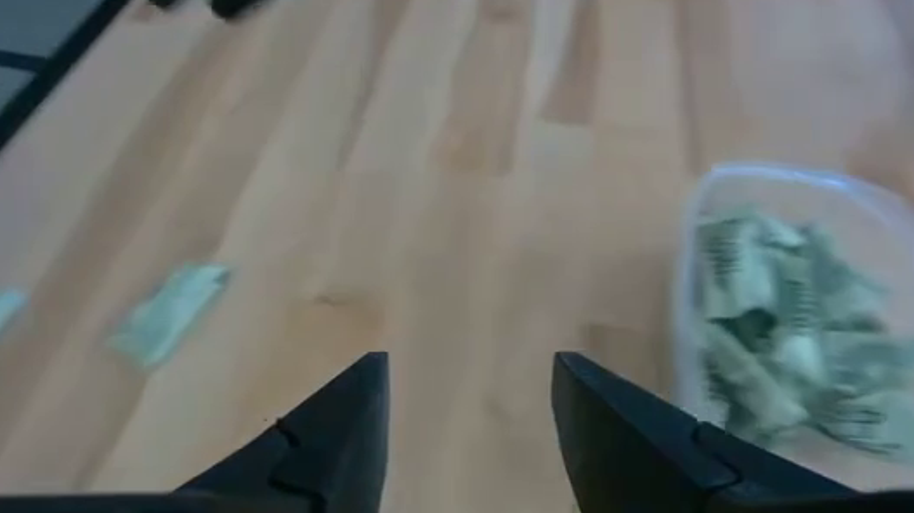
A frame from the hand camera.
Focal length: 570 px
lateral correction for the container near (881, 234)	20.6 cm to the right.
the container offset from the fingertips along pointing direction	16.6 cm.
